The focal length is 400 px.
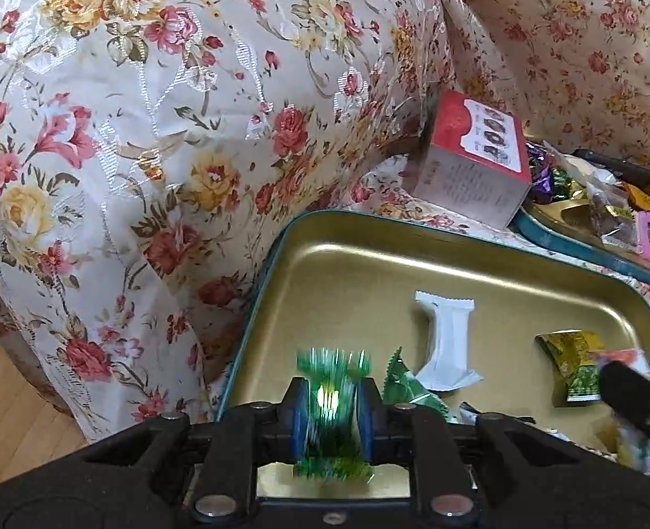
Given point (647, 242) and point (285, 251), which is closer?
point (285, 251)

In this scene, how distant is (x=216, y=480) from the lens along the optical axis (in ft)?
0.209

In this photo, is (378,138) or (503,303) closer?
(503,303)

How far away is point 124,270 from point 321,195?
0.573ft

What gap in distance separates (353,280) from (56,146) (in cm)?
21.0

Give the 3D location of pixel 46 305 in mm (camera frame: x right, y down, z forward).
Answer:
(-107, 14, 126)

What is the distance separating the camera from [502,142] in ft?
1.142

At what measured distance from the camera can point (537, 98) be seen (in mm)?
428

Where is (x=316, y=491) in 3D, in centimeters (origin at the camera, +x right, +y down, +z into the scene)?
(-0.5, 11.1, 17.4)

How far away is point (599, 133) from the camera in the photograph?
1.370ft

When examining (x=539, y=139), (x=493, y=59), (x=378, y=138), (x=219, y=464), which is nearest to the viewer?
(x=219, y=464)

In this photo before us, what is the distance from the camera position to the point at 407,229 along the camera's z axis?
288 millimetres

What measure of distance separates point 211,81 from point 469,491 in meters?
0.166

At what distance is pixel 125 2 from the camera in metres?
0.126

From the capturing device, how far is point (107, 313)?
13.4 cm

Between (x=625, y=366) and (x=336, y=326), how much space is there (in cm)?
17.2

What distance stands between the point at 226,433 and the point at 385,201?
302 millimetres

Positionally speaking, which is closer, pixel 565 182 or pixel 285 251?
pixel 285 251

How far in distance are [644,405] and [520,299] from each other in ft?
0.619

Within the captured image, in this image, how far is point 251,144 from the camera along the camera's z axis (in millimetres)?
167

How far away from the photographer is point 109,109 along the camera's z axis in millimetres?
125

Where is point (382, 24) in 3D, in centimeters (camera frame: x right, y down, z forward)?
(4.0, -17.4, 24.9)

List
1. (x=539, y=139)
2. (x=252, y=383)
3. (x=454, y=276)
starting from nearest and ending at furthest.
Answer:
1. (x=252, y=383)
2. (x=454, y=276)
3. (x=539, y=139)
